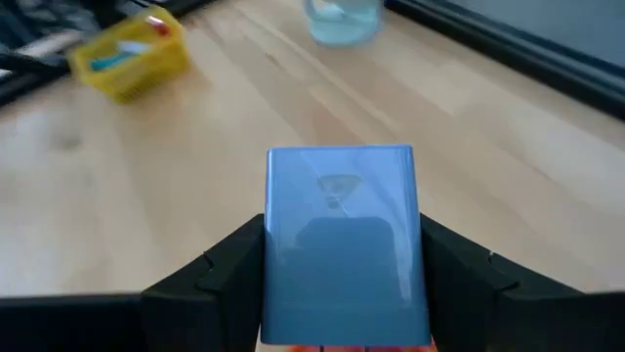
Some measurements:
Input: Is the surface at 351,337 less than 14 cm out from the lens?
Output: yes
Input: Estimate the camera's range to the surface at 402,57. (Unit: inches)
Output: 16.1 in
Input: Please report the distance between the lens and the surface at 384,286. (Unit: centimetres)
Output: 8.3 cm
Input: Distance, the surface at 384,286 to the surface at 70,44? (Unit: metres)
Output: 0.730 m
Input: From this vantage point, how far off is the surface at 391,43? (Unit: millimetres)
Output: 428 mm
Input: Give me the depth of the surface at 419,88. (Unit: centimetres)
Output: 37.0 cm
